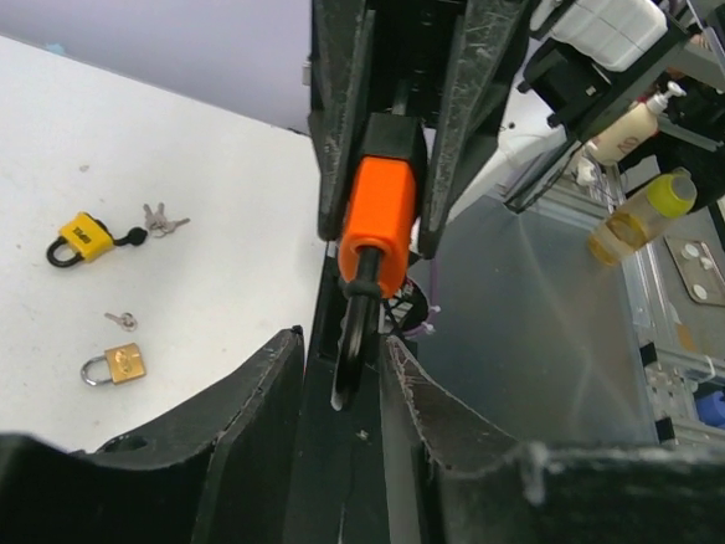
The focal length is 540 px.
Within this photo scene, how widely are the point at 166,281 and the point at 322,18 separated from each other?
20.11 inches

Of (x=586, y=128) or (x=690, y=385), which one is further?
(x=690, y=385)

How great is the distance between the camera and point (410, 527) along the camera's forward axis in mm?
64

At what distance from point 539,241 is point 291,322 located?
17.95 inches

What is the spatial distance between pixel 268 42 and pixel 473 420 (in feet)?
2.51

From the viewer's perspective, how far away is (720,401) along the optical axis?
80.8 cm

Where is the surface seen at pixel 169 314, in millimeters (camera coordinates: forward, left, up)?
(597, 216, -48)

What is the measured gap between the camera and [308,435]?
0.58 meters

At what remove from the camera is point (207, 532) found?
0.07 metres

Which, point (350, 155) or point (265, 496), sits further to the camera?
point (350, 155)

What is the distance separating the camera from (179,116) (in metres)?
0.76

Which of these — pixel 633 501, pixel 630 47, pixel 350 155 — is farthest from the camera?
pixel 630 47

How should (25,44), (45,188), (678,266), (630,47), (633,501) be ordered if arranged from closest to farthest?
(633,501), (630,47), (45,188), (25,44), (678,266)

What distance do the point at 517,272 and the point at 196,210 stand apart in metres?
0.47

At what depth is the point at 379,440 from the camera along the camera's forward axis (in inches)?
23.57

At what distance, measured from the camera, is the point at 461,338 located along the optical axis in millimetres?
720

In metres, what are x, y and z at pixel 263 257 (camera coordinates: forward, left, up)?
(0.680, 0.125, 0.018)

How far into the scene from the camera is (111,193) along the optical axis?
0.65 metres

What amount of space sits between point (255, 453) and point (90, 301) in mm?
557

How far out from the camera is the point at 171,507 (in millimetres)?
53

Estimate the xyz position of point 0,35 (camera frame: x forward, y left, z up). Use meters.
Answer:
(0.729, 0.496, 0.324)

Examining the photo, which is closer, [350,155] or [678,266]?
[350,155]

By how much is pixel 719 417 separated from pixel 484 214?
46.1 centimetres
